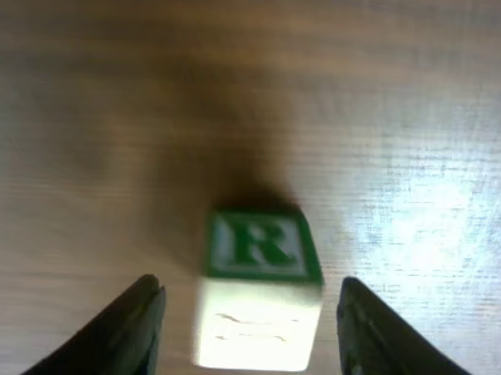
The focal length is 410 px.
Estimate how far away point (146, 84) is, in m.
0.10
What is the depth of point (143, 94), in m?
0.10
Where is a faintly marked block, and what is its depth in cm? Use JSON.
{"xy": [258, 314], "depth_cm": 9.6}
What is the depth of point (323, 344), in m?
0.14
